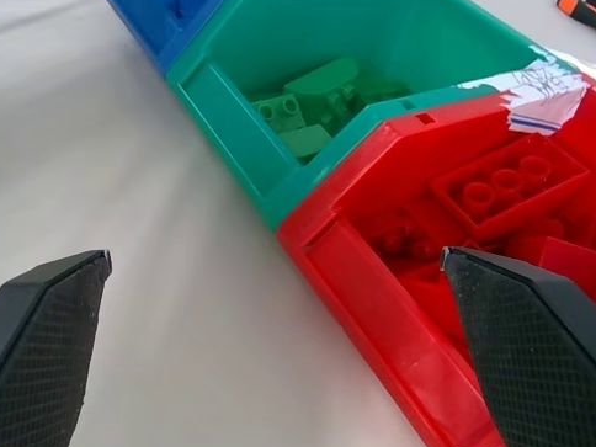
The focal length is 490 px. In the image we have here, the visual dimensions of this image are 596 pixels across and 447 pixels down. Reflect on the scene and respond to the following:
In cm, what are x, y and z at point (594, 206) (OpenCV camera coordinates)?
(15.0, -0.9, 26.1)

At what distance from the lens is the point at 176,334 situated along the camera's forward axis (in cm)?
19.8

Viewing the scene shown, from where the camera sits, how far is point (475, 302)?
94 millimetres

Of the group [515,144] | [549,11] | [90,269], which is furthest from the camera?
[549,11]

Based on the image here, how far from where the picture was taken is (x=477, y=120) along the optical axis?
21.2 cm

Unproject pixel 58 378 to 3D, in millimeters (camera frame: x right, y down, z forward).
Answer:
(-37, 24, 71)

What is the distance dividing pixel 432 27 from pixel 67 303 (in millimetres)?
291

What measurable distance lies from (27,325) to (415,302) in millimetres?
139

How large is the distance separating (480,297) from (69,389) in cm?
7.3

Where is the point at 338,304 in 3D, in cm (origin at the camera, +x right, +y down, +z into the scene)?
(1.5, 3.0, 18.5)

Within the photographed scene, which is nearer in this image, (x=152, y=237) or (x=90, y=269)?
(x=90, y=269)

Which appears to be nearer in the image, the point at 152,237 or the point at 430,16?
the point at 152,237

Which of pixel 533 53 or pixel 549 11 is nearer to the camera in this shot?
pixel 533 53

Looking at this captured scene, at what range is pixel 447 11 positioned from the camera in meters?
0.297

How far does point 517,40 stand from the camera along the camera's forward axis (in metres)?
0.275

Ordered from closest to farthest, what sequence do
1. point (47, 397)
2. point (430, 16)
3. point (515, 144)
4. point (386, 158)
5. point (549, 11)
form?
point (47, 397) < point (386, 158) < point (515, 144) < point (430, 16) < point (549, 11)

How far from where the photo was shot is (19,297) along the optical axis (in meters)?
0.068

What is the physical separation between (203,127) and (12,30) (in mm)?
186

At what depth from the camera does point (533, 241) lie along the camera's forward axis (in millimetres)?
213

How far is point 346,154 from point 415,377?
0.280 ft

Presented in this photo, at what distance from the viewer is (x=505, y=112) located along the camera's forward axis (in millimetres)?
223

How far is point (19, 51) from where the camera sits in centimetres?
29.9
